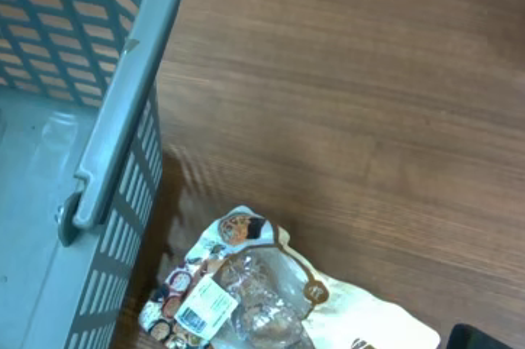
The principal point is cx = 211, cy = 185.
Please provide the camera-relative position of the label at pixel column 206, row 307 as an (x, y, z) triple in millimeters, using the convention x right, y down, z forward.
Answer: [-3, 109, 418]
